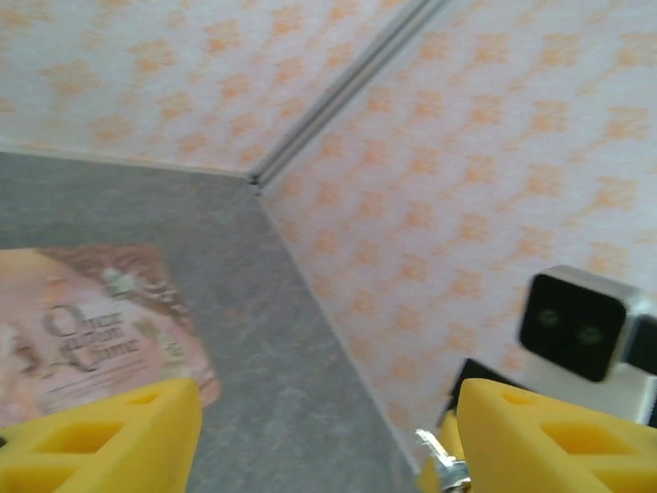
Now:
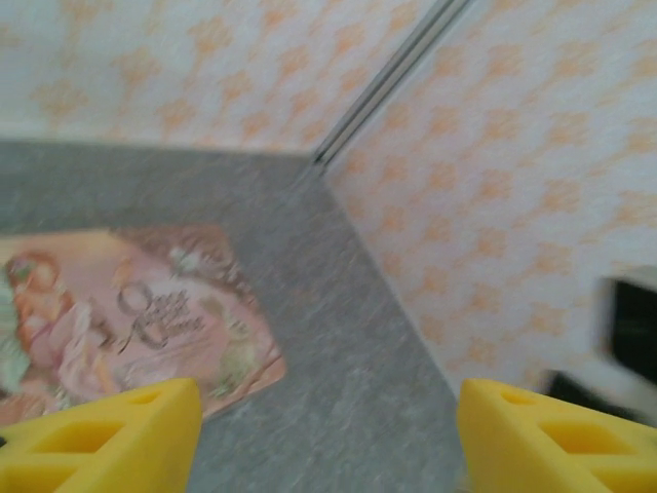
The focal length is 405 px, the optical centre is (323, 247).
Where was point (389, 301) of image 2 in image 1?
[320, 322]
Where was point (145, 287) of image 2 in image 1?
[76, 309]
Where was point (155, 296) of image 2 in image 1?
[87, 318]
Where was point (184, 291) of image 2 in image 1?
[118, 313]
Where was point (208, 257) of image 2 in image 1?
[144, 277]
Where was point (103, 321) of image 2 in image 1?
[27, 346]
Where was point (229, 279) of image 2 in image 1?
[164, 301]
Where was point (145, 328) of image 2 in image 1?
[74, 351]
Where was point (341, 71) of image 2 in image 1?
[280, 99]
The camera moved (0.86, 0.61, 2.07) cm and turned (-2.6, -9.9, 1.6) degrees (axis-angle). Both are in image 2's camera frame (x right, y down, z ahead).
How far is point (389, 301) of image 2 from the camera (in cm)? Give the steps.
In image 1: (320, 322)
Lens distortion: small
Without the rotation = (320, 322) rotated by (2.6, 9.9, -1.6) degrees = (392, 303)
Parallax in x = 392 - 389 = 3 px, too small to triangulate
Depth by eye ≈ 67.8 cm
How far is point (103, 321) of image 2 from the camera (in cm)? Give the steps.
In image 1: (27, 346)
Lens distortion: small
Without the rotation = (27, 346) rotated by (2.6, 9.9, -1.6) degrees = (128, 324)
Parallax in x = 128 - 103 = 25 px
Pixels from centre = 128 - 323 = -195 px
Depth = (focal length · move right - pixels from centre · move ahead) / parallax = (405 · 0.86 - (-195) · 2.07) / 25 = (348.3 - (-403.65)) / 25 = 751.95 / 25 = 30.1 cm
